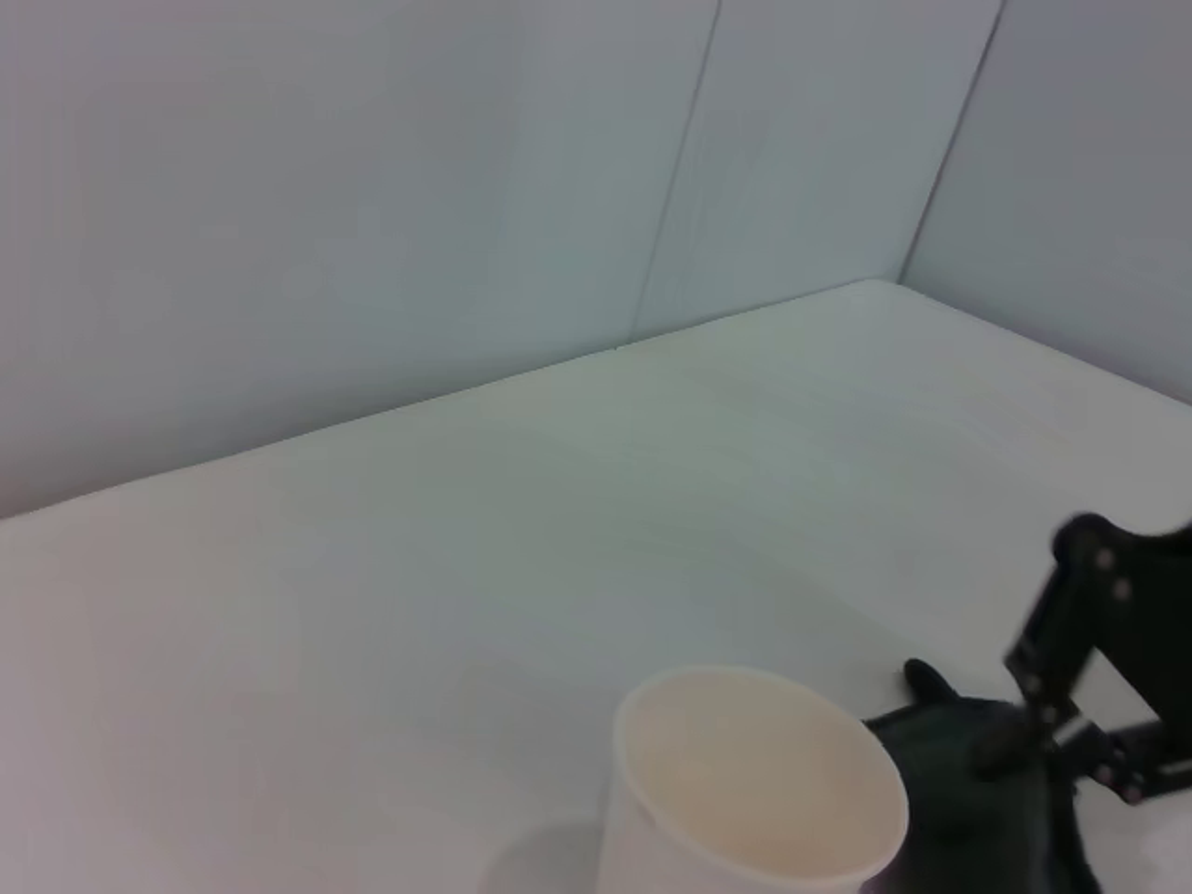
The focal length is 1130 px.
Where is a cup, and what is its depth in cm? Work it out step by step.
Position in the image: (755, 792)
Edges: (615, 780), (900, 780)
Size in pixels = 900 - 615 = 285 px
Real size ≈ 7.3 cm
Depth = focal length × real size / size in pixels = 1130 × 7.3 / 285 = 28.9 cm
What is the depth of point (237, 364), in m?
0.497
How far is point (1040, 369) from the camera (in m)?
0.854
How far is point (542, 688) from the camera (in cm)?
40.9
